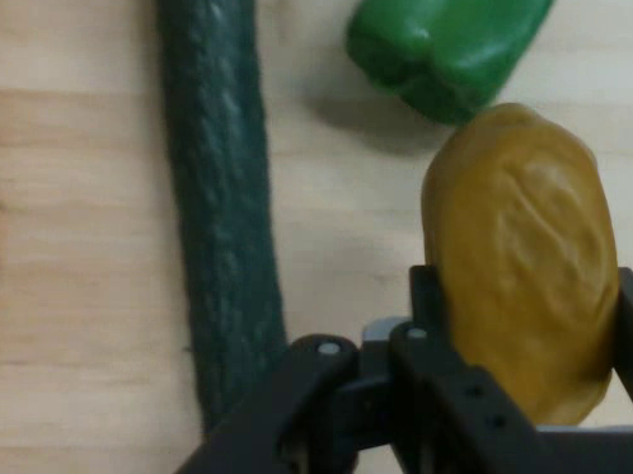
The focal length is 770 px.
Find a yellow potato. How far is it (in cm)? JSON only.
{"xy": [521, 247], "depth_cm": 16.6}
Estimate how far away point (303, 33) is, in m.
0.331
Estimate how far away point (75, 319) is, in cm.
30.7
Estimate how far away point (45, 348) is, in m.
0.304
